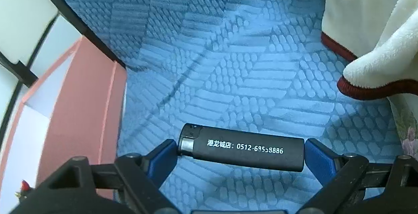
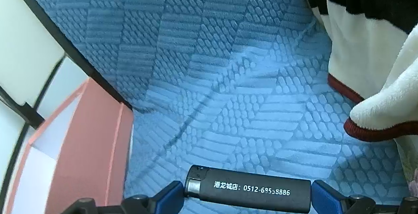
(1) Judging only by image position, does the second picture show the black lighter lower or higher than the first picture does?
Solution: lower
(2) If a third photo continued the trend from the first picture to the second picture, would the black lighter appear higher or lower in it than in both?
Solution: lower
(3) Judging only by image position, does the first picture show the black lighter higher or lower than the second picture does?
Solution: higher
